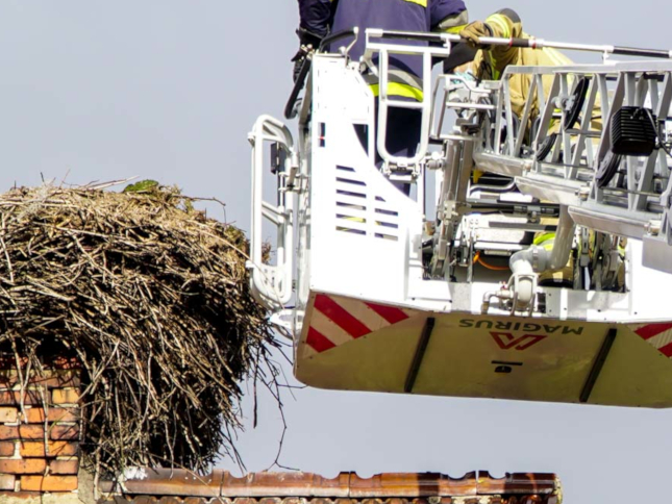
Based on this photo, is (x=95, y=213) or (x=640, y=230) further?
(x=95, y=213)

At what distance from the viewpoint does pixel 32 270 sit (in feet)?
70.8

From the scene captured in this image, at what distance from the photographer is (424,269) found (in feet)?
62.3

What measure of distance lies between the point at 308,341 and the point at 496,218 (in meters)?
1.34

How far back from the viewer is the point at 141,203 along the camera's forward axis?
2329 cm

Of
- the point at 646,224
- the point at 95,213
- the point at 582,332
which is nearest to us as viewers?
the point at 646,224

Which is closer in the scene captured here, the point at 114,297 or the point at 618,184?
the point at 618,184

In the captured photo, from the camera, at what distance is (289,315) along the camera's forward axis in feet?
64.2

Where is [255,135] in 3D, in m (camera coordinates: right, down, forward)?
(-0.44, -0.64, 20.03)

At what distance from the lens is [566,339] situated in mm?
18747

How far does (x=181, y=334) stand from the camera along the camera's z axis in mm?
22209

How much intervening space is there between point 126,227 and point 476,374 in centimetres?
353

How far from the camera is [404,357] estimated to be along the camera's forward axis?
19.0 meters

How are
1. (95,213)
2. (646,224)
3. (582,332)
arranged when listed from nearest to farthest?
(646,224) < (582,332) < (95,213)

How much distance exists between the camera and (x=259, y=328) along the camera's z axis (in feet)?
76.4

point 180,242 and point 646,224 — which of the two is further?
point 180,242

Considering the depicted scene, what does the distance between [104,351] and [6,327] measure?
1.92 feet

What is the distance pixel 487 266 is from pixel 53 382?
276cm

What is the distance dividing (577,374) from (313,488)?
1.66m

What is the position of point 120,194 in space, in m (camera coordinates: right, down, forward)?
(-1.40, -0.38, 23.47)

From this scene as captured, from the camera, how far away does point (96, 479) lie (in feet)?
64.2

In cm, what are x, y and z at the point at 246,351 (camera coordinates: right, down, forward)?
(-58, 64, 2332)

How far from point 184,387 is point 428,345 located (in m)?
3.55
